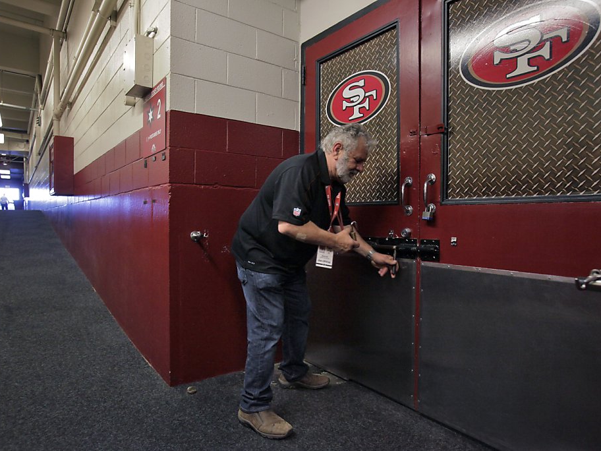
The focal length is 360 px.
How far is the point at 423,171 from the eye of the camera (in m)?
1.74

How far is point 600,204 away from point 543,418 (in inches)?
31.6

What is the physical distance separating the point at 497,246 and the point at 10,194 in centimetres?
2809

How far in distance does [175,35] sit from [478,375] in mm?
2239

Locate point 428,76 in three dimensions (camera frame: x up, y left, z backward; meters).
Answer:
(0.70, -0.61, -1.72)

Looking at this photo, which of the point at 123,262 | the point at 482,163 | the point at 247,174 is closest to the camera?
the point at 482,163

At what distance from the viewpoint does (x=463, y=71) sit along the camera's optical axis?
5.29ft

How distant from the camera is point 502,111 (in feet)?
4.92

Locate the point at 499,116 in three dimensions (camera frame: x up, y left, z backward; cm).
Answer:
(45, -82, -151)

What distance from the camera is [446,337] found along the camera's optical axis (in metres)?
1.63

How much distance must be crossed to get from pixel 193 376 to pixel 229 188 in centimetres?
111

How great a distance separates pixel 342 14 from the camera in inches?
85.8

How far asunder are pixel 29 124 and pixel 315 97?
44.9 feet

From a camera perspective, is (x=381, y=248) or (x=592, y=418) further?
(x=381, y=248)

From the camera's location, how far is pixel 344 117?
217cm

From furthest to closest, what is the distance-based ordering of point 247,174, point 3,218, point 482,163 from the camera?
1. point 3,218
2. point 247,174
3. point 482,163

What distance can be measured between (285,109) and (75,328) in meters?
2.27

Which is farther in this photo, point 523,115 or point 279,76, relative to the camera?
point 279,76

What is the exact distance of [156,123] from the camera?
6.94 ft

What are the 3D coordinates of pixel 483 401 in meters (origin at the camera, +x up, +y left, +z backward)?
(-0.73, -0.76, -1.52)

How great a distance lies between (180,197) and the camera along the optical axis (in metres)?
2.01

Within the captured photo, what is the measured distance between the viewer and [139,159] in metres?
2.38

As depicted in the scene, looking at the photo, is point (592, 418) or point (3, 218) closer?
point (592, 418)
